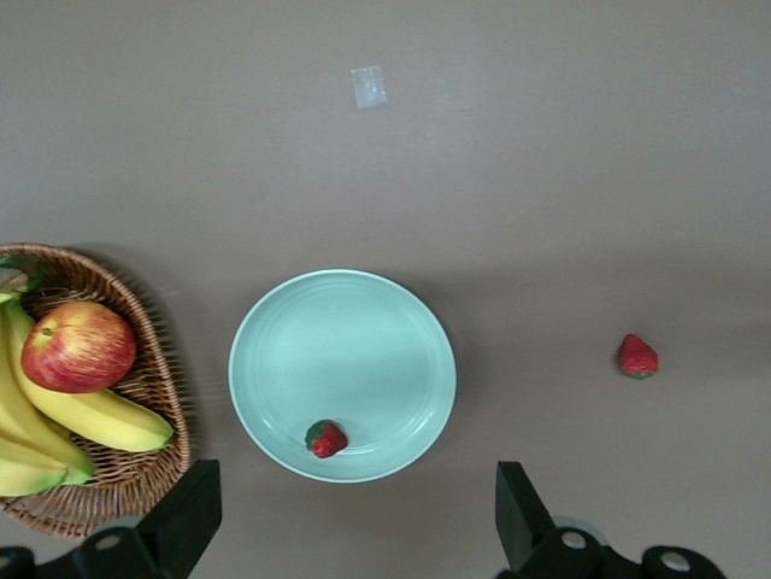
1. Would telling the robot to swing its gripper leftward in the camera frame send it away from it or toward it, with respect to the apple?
Toward it
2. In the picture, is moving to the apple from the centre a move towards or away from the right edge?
Away from
